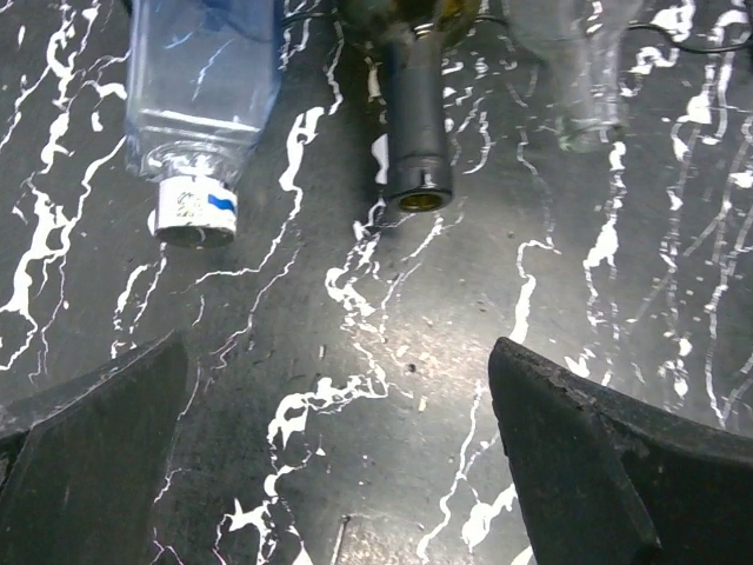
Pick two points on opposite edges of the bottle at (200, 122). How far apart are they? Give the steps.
True span: about 5.4 cm
Endpoints: (126, 121), (263, 124)
Span in pixels = sqrt((263 - 126)^2 + (124 - 121)^2) = 137 px
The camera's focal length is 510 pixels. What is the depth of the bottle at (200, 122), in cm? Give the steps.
Distance from the camera = focal length * true span / span in pixels = 510 * 5.4 / 137 = 20.1 cm
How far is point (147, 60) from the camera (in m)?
0.198
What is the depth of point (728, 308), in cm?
27.8
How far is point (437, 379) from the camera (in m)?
0.260
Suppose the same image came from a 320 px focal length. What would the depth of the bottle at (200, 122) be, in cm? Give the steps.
Distance from the camera = focal length * true span / span in pixels = 320 * 5.4 / 137 = 12.6 cm
